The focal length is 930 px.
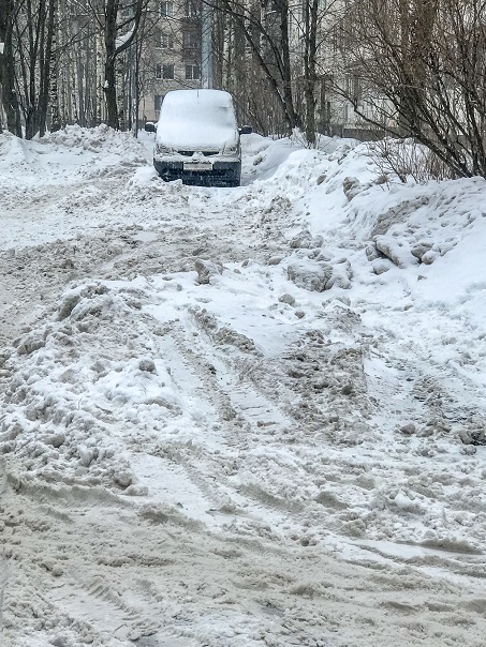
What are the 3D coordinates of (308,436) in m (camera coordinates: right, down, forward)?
(0.35, 0.60, 4.95)

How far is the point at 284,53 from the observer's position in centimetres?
2050

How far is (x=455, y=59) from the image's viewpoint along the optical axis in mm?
8663

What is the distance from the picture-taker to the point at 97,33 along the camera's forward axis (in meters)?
29.5

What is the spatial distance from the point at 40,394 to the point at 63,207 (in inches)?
361

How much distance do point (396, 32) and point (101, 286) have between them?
417cm

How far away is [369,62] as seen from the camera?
9.65 m

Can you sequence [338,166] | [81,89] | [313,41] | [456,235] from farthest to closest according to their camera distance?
[81,89] > [313,41] > [338,166] > [456,235]

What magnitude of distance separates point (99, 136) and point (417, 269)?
16087mm

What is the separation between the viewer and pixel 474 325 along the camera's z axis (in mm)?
6591

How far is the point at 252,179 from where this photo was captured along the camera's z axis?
18.3m

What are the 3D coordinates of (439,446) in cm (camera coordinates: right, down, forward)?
(102, 64, 482)

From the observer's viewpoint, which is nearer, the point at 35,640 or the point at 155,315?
the point at 35,640

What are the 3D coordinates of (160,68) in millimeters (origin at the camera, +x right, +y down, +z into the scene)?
(-5516, -17079, 61918)

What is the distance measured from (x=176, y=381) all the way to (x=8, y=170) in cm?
1490

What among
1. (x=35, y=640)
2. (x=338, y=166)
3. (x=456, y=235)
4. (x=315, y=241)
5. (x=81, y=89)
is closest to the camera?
(x=35, y=640)

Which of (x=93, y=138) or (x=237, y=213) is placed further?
(x=93, y=138)

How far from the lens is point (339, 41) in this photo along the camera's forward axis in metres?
10.7

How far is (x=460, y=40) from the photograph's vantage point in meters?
8.52

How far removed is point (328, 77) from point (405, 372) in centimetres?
629

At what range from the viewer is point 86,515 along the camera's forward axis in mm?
4028

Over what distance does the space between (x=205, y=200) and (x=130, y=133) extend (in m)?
11.0

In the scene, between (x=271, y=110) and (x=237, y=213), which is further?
(x=271, y=110)
